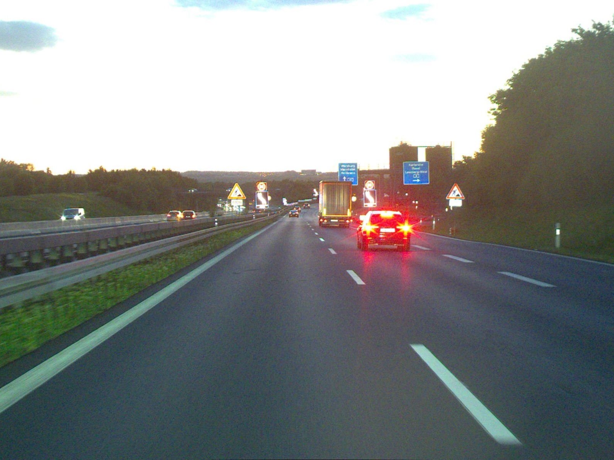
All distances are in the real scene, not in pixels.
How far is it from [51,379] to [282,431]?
3305 millimetres

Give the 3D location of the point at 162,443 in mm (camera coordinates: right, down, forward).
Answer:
(-941, 1381, 8563)

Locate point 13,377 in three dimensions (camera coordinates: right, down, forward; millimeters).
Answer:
(-2681, 1336, 12021)

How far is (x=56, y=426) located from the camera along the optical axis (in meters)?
9.22

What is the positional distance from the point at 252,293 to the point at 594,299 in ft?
19.3

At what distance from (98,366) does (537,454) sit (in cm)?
566

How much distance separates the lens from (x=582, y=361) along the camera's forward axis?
13.2 meters

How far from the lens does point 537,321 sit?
17.9 meters

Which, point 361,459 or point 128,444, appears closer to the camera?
point 361,459

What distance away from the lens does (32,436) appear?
869cm

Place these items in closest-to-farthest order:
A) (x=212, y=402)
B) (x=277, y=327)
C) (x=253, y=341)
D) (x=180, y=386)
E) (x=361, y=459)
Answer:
(x=361, y=459) → (x=212, y=402) → (x=180, y=386) → (x=253, y=341) → (x=277, y=327)

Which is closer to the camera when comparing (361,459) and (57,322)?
(361,459)

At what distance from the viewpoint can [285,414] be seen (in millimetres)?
9797

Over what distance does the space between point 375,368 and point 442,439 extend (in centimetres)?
376

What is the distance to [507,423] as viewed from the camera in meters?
9.34

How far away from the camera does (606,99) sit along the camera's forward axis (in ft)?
219

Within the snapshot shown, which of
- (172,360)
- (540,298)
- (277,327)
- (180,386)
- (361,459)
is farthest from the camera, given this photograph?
(540,298)

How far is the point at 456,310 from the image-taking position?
64.0 feet

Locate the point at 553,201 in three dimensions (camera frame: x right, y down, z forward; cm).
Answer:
(1459, -165, 7771)

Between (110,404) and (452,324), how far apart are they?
7.65 m

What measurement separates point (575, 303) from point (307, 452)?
13.6 meters

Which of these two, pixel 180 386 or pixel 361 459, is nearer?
pixel 361 459

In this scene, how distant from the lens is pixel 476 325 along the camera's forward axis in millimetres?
17217
